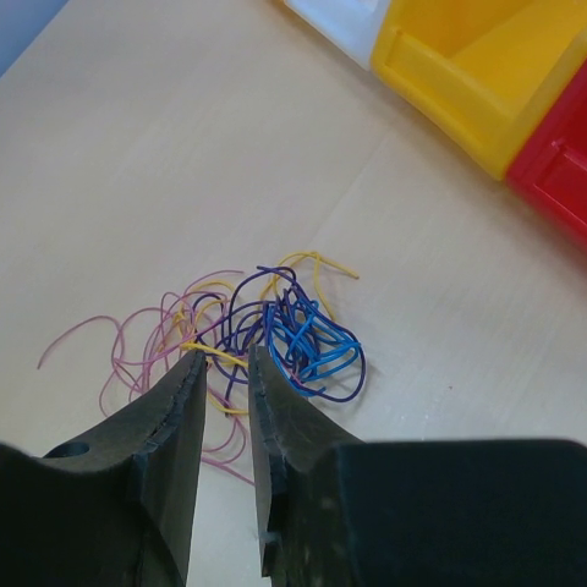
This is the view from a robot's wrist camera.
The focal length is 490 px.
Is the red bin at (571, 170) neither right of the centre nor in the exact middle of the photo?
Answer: no
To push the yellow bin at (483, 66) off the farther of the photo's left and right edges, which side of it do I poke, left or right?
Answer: right
